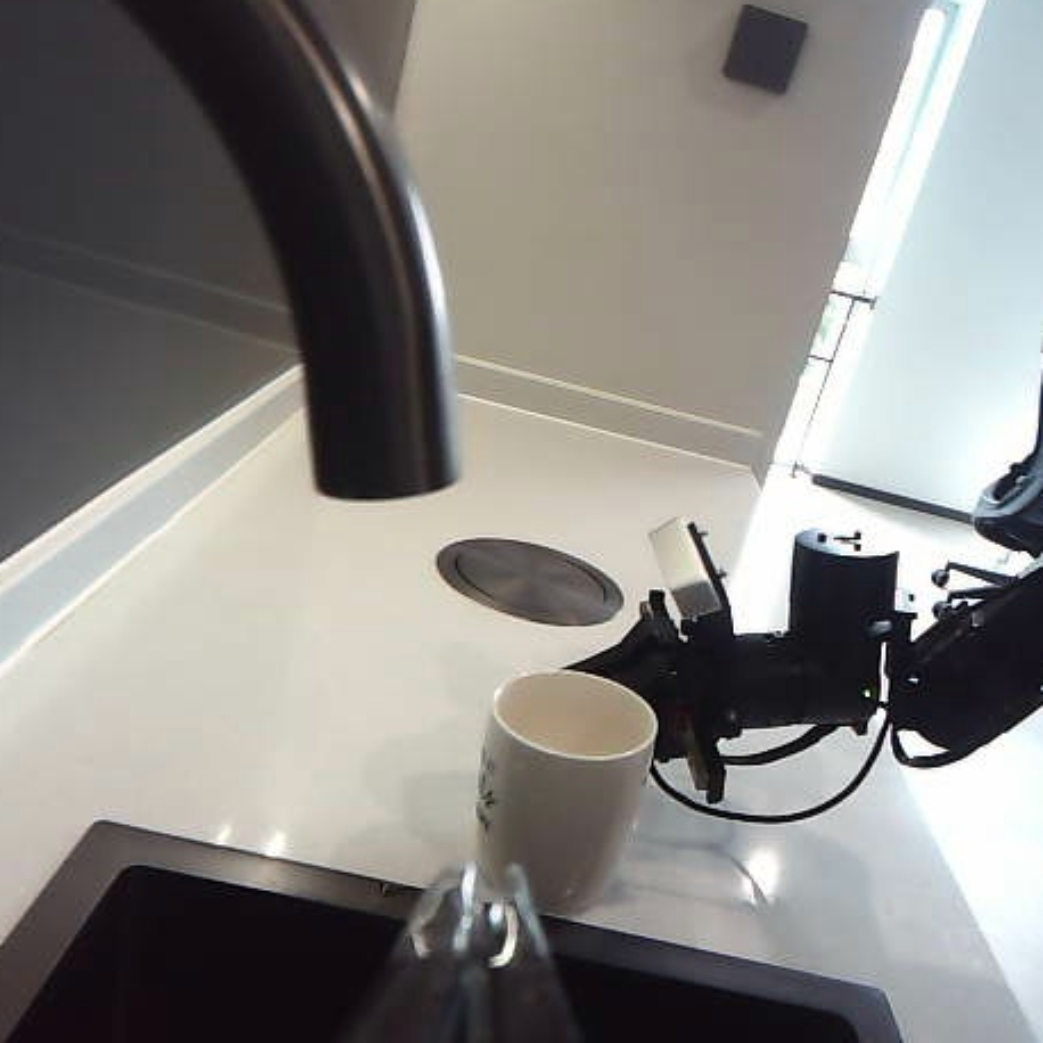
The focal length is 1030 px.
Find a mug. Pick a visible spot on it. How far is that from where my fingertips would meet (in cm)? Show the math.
Where the fingertips would meet: pixel (485, 913), depth ≈ 9.5 cm
Mug: pixel (563, 782), depth ≈ 49.6 cm
Forward = object depth - fingertip depth = 49.6 - 9.5 = 40.1 cm
Right of the fingertips ≈ -0.2 cm
Down from the fingertips ≈ 9.8 cm
Distance = √(forward² + right² + down²) = √(40.1² + (-0.2)² + 9.8²) = 41.3 cm
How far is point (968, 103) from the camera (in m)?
3.983
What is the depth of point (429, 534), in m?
0.945
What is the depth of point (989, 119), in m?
3.999
